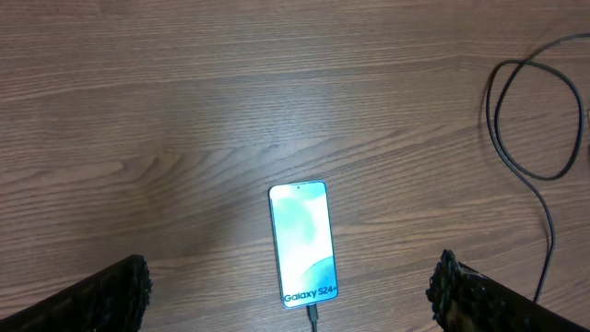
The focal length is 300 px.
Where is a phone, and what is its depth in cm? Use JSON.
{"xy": [304, 247], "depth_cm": 39.0}
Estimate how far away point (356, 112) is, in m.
0.417
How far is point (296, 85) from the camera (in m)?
0.400
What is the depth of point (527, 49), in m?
0.483
